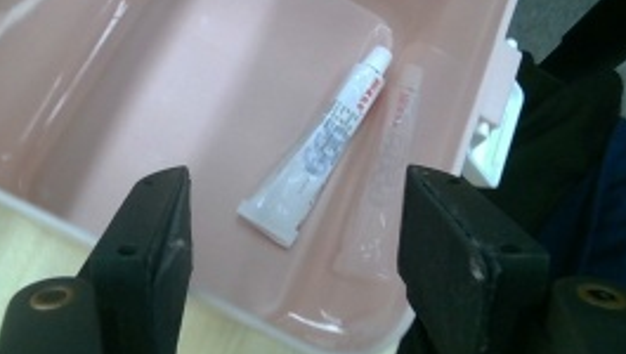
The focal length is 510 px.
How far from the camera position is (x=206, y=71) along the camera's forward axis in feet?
0.92

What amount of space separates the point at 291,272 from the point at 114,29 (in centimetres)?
16.3

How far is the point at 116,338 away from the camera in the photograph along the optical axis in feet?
0.23

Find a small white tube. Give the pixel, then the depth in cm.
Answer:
[317, 154], 27.8 cm

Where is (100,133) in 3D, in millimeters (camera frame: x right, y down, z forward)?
(-110, -23, 254)

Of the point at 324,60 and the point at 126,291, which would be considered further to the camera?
the point at 324,60

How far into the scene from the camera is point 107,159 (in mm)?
252

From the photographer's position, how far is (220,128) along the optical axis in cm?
27.6

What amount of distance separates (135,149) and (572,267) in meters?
0.30

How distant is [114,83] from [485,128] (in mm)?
184

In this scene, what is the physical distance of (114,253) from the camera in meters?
0.07

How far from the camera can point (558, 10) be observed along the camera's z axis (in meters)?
1.35

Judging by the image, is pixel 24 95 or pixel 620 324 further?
pixel 24 95

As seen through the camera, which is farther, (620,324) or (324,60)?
(324,60)

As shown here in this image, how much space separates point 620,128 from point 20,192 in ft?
1.40

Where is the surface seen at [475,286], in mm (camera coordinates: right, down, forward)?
(23, 15, 75)

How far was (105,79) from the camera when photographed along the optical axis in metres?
0.26

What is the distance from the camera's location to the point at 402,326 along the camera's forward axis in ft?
0.49
